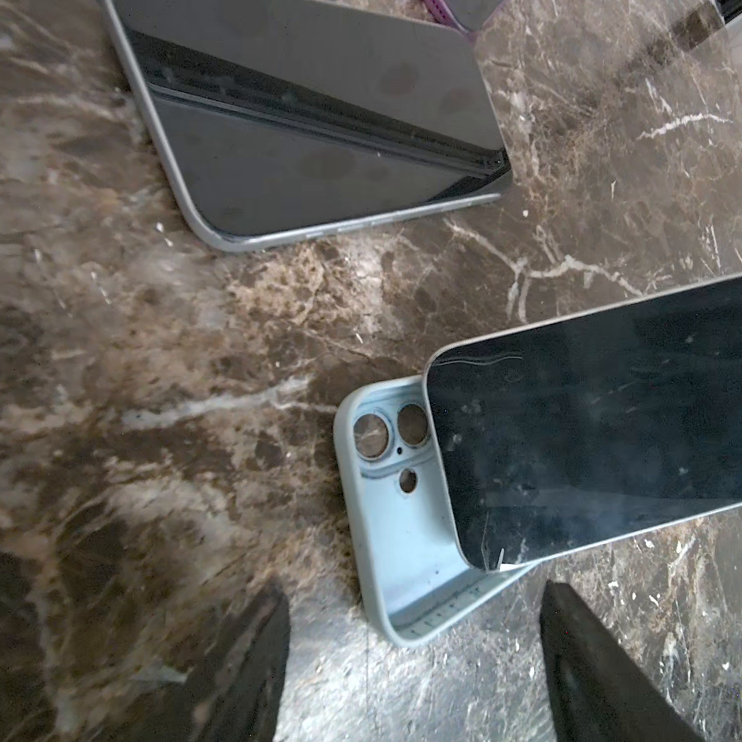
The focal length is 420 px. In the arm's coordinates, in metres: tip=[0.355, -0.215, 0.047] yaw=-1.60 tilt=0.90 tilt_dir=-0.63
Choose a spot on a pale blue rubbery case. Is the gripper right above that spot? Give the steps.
Pale blue rubbery case: pixel (392, 533)
Spot straight below the gripper: (336, 579)
Gap right in the image ≈ 0.018 m
Gap up in the image ≈ 0.012 m
Image right, in the arm's axes = (cos(yaw), sin(yaw)) = (cos(-1.60), sin(-1.60)) = (-0.029, -1.000)
Image up, in the arm's axes = (-sin(yaw), cos(yaw)) = (1.000, -0.029)
Move = gap right · image right + gap up · image up = 0.018 · (-0.029, -1.000) + 0.012 · (1.000, -0.029) = (0.011, -0.018) m
New position = tip + move = (0.355, -0.215) + (0.011, -0.018) = (0.366, -0.233) m
Distance to move = √(0.011² + (-0.018)²) = 0.021 m
Lined up (within 0.02 m)? 0.021 ≥ 0.02, so no
